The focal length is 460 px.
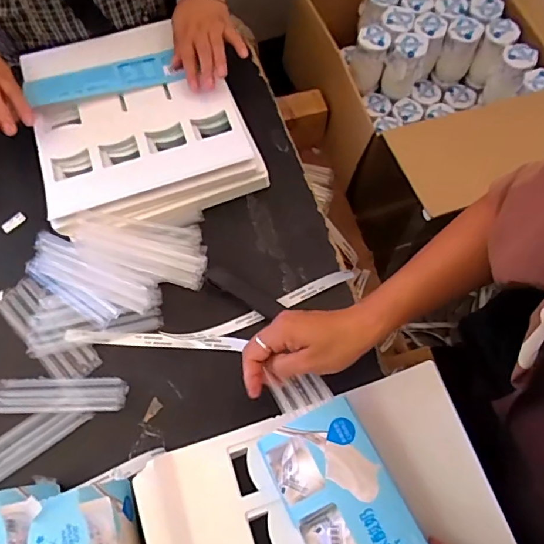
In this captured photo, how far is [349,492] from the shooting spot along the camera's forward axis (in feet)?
1.310

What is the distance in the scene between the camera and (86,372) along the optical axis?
21.22 inches

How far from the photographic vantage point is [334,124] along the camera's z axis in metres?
0.787

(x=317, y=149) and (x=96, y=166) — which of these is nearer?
(x=96, y=166)

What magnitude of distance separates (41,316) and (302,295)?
1.040 ft

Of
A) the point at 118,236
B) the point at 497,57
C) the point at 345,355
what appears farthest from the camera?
the point at 497,57

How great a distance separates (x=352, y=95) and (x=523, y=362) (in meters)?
0.483

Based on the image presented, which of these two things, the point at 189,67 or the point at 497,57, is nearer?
the point at 189,67

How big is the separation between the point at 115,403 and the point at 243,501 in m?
0.177

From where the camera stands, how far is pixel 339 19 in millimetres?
882

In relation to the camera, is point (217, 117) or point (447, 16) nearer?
point (217, 117)

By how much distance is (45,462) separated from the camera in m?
0.500

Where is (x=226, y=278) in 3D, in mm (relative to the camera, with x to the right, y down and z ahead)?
(-56, 9, 576)

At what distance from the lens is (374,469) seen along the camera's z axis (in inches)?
16.09

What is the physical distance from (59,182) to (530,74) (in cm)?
70.7

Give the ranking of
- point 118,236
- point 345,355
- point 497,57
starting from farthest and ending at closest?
point 497,57 → point 118,236 → point 345,355

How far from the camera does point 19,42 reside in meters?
0.702

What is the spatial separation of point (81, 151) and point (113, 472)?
41.6 cm

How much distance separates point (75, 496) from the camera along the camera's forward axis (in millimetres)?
402

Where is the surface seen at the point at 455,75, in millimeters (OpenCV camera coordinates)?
(321, -342, 822)

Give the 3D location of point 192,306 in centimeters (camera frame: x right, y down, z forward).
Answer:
(-9.8, 4.3, 57.4)

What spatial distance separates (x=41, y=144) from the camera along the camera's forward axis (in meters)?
0.630

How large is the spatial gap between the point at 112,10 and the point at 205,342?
1.652 ft
